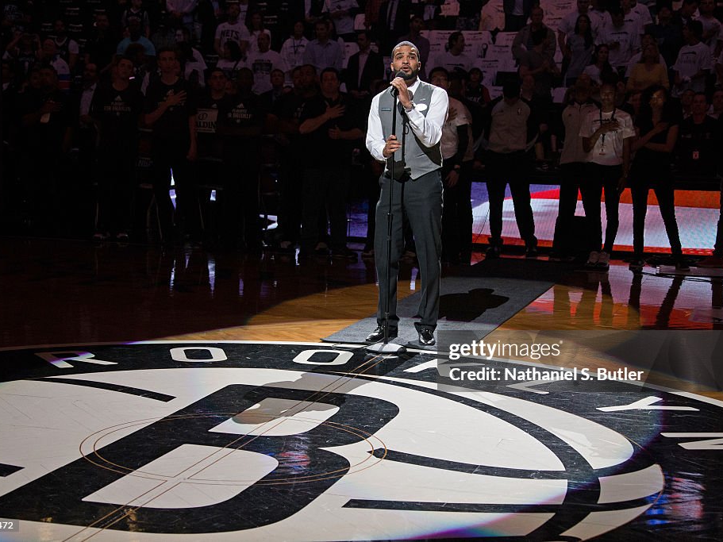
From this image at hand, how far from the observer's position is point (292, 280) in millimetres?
7388

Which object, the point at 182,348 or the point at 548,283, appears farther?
the point at 548,283

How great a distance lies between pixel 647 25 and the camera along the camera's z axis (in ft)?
32.6

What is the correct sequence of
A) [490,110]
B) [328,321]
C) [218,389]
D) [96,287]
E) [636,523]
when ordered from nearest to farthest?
[636,523] → [218,389] → [328,321] → [96,287] → [490,110]

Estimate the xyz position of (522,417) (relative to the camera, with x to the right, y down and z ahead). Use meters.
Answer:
(0.67, 0.61, 3.58)

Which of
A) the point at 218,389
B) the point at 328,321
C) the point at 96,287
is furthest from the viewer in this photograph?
the point at 96,287

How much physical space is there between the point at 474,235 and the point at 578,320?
4.48 meters

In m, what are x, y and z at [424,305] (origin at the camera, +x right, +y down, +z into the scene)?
(0.36, 0.20, 5.00)

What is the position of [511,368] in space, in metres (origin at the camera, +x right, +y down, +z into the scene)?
(0.78, 0.51, 4.49)

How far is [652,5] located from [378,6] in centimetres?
325

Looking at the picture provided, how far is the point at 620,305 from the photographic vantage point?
659cm

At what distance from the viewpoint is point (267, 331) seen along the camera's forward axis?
5275 mm

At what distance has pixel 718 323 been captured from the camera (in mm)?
6018

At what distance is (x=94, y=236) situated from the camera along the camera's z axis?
31.5 feet

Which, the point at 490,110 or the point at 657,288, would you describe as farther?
the point at 490,110

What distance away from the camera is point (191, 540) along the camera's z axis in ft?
7.68

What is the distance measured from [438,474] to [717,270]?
258 inches

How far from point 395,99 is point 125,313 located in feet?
7.82

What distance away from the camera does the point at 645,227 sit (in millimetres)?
9967

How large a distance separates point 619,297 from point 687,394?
119 inches

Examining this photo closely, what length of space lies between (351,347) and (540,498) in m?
2.24

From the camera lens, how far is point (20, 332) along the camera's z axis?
497cm

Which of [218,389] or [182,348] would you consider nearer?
[218,389]
